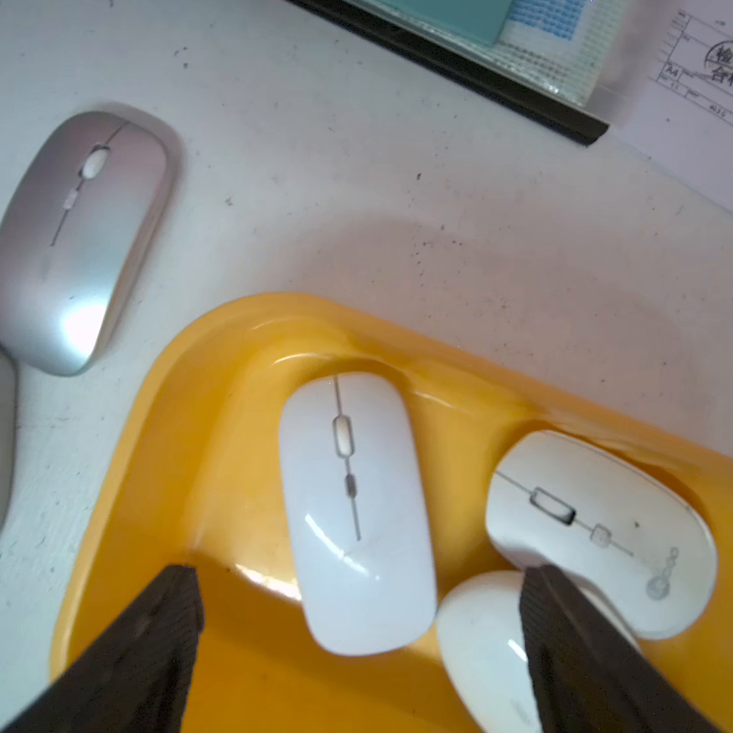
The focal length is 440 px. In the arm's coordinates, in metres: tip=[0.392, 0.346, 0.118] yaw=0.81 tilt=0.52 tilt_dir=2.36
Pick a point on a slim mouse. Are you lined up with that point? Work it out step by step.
Slim mouse: at (352, 514)
Where the gripper would land: (370, 489)
Offset right in the picture ≈ -0.007 m
Offset up in the picture ≈ -0.010 m
Picture right, in the arm's axes = (cos(yaw), sin(yaw)) = (cos(0.81), sin(0.81)) = (0.689, 0.724)
Picture up, in the arm's axes = (-sin(yaw), cos(yaw)) = (-0.724, 0.689)
Move = offset right × picture right + offset up × picture up = -0.007 × (0.689, 0.724) + (-0.010) × (-0.724, 0.689) = (0.002, -0.012) m
Target = tip + move = (0.392, 0.346) + (0.002, -0.012) = (0.394, 0.334) m
Distance to move = √(0.002² + (-0.012)²) = 0.012 m
Lined up (within 0.02 m)? 0.012 < 0.02, so yes
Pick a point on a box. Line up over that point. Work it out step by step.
Box: at (184, 427)
Where the gripper would land: (370, 489)
Offset right in the picture ≈ -0.075 m
Offset up in the picture ≈ 0.024 m
Picture right, in the arm's axes = (cos(yaw), sin(yaw)) = (cos(0.81), sin(0.81)) = (0.689, 0.724)
Picture up, in the arm's axes = (-sin(yaw), cos(yaw)) = (-0.724, 0.689)
Move = offset right × picture right + offset up × picture up = -0.075 × (0.689, 0.724) + 0.024 × (-0.724, 0.689) = (-0.069, -0.038) m
Target = tip + move = (0.392, 0.346) + (-0.069, -0.038) = (0.323, 0.308) m
Distance to move = √((-0.069)² + (-0.038)²) = 0.079 m
Lined up before moving (within 0.02 m)? 0.079 ≥ 0.02, so no
